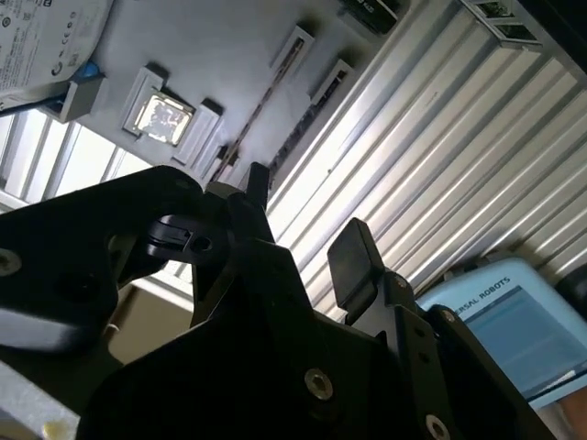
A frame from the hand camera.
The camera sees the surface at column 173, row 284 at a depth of 38 cm.
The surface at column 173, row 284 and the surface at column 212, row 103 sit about 20 cm from each other.
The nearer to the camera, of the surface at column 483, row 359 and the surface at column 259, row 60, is the surface at column 483, row 359.
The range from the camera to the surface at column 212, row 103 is 28 cm.
